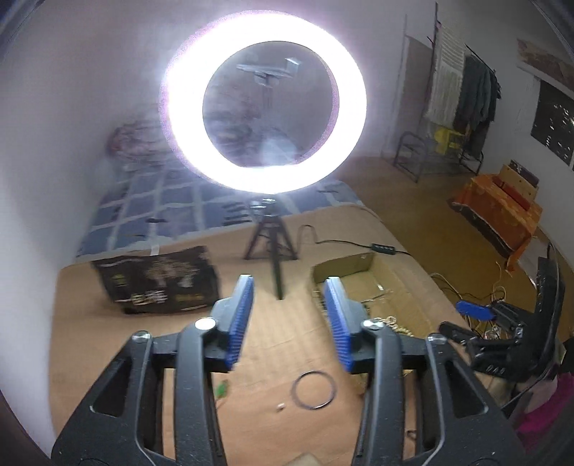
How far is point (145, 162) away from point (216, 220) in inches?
23.74

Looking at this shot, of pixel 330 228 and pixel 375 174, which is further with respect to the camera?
pixel 375 174

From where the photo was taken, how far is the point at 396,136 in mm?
1943

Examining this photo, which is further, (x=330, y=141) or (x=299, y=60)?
(x=330, y=141)

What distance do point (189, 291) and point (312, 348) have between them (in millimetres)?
245

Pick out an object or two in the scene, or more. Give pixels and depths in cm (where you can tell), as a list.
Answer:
- small green charm (223, 389): 28.0 cm
- thin dark ring bangle (314, 390)

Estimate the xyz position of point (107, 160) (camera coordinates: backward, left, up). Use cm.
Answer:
(-75.2, 85.5, 31.2)

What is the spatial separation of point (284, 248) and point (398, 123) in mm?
2041

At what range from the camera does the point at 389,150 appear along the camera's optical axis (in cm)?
203.8

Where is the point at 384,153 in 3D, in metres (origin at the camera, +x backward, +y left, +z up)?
(-2.046, -1.002, 0.755)

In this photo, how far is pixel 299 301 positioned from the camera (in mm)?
433

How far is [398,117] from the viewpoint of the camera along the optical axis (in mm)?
1799

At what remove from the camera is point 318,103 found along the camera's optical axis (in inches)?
10.37

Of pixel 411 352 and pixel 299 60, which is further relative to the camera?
pixel 299 60

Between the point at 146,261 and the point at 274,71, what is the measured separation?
339 millimetres

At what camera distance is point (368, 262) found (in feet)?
1.560

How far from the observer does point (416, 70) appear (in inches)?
58.39

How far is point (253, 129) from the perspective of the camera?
0.912 feet
